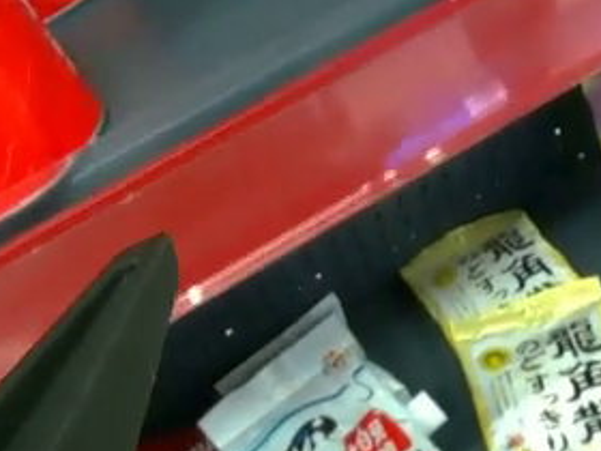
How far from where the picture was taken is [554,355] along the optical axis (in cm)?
53.6

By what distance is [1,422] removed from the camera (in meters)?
0.087

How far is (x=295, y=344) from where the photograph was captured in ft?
1.948

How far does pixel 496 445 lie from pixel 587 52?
14.61 inches

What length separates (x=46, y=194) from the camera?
0.206 metres

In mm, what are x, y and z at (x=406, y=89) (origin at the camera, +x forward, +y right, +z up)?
(208, 32, 39)

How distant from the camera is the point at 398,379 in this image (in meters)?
0.606

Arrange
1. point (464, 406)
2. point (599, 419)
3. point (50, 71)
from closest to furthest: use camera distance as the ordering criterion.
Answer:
point (50, 71) < point (599, 419) < point (464, 406)

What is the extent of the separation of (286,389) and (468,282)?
7.52 inches

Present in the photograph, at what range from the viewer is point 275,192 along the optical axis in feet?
0.684

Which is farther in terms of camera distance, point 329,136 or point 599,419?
point 599,419

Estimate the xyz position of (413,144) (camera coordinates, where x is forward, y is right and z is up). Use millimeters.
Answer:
(211, 34, 24)

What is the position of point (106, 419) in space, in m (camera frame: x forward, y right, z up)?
(0.097, -0.026, -0.026)

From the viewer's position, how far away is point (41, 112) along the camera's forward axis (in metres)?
0.201

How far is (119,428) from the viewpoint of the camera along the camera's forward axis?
0.333 ft

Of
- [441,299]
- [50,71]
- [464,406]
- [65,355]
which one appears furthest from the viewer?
[441,299]

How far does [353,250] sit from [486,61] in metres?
0.451

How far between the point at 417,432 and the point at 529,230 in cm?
23.0

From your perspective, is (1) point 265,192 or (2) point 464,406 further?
(2) point 464,406

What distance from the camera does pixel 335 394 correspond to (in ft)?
1.858

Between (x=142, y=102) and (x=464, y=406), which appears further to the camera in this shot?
(x=464, y=406)

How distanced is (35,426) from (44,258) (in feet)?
0.405
